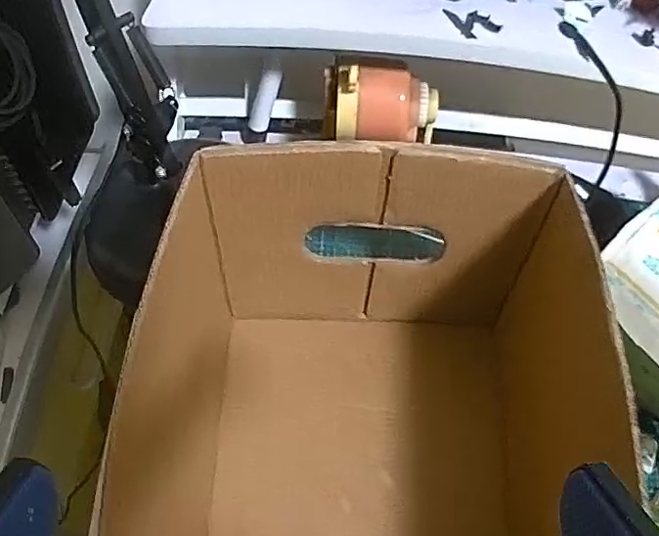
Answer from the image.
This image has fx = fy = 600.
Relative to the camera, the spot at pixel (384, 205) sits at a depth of 0.301 m.
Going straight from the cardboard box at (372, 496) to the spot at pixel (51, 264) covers 0.378 m.
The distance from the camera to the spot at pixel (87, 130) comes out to 0.495 m.
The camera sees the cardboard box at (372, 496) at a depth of 0.323 m.
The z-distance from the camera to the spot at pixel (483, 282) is 0.349 m.
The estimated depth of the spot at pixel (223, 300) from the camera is 0.357 m.
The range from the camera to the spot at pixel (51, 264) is 0.527 m.
